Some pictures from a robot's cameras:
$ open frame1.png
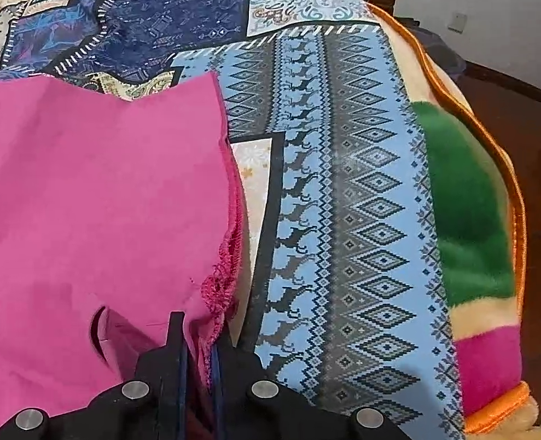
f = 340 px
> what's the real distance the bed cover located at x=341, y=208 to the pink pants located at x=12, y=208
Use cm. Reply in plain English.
18.2 cm or so.
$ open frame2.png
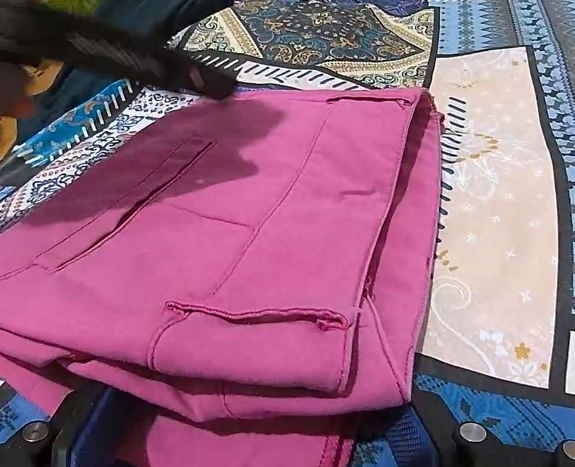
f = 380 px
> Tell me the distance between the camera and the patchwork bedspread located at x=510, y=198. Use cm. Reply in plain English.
16.5 cm, roughly.
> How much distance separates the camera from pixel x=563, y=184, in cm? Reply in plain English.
Close to 15.3 cm.
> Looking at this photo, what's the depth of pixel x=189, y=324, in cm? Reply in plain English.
Its depth is about 9.2 cm.
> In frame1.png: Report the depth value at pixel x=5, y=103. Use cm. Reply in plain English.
About 18.6 cm from the camera.
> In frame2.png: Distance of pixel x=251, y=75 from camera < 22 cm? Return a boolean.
false
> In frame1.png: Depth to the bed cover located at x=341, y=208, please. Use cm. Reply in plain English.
The bed cover located at x=341, y=208 sits about 16.7 cm away.
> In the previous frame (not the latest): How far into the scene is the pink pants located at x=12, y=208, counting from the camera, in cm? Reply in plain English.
That's 15.3 cm.
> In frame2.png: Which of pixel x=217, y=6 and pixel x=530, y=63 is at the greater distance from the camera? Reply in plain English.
That would be pixel x=217, y=6.
